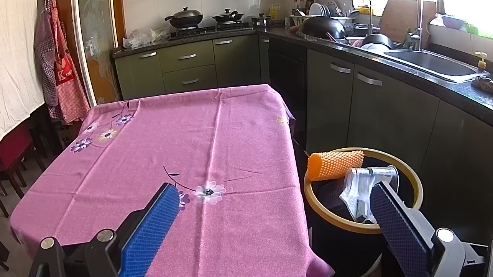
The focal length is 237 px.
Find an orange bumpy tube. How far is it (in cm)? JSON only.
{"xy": [335, 165], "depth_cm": 43.9}
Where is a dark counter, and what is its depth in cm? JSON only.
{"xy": [465, 99], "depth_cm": 43.9}
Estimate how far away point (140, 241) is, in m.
0.071
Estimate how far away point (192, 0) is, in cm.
208.5
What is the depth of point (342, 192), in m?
0.404
